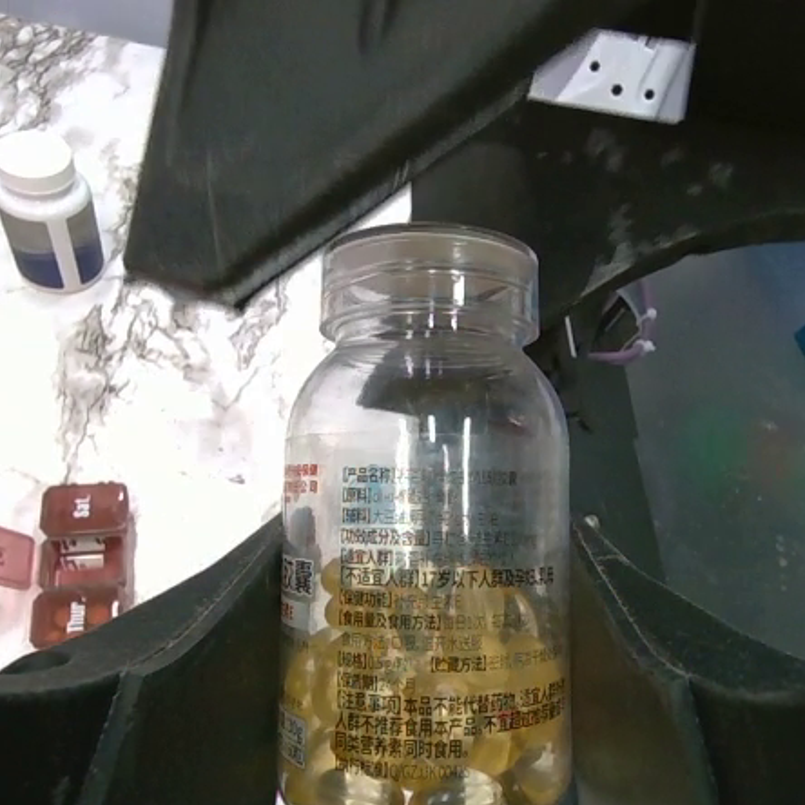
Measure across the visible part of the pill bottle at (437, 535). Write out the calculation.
Actual size ~ 4.6 cm
Endpoints: (285, 535), (568, 535)
Size in pixels = 568 - 285 = 283 px
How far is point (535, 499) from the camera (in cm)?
11.0
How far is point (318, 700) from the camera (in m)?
0.108
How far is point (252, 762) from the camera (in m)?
0.106
